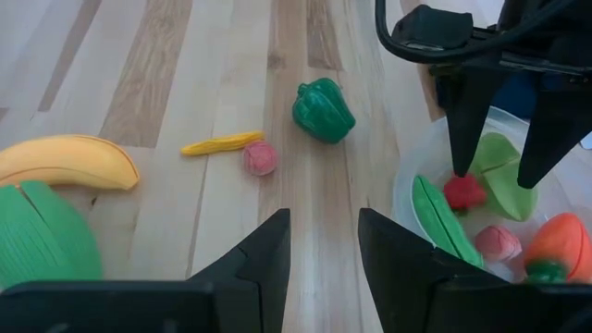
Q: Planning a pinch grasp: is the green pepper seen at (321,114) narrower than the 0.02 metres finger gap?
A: no
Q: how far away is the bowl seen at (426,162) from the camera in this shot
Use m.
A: 0.25
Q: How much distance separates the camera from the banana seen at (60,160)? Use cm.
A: 20
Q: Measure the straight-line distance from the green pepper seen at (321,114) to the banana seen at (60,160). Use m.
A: 0.19
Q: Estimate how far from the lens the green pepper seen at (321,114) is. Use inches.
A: 10
